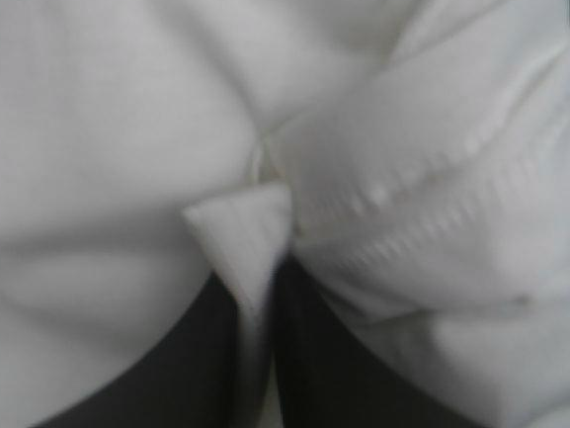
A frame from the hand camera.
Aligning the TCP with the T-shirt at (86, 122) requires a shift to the left.
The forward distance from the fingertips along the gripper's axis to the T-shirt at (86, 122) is 1.3 cm.
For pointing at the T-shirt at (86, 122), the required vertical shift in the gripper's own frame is up.
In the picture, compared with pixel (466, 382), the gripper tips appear higher.
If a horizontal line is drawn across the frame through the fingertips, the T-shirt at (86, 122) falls above it.
